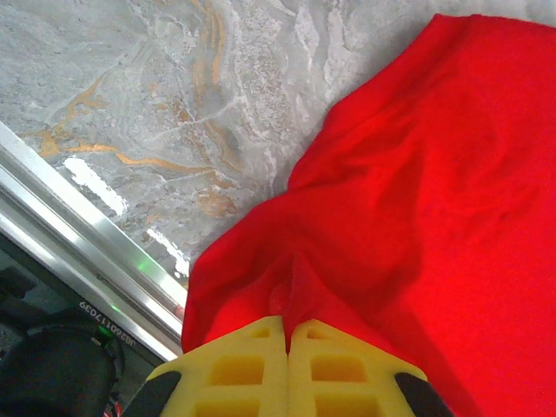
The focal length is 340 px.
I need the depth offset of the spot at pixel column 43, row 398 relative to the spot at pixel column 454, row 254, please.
-2.9 inches
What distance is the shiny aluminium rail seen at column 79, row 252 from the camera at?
8.3 inches
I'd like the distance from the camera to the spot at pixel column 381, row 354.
2.7 inches
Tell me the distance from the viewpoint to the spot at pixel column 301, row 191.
8.1 inches
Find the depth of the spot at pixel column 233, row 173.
8.2 inches
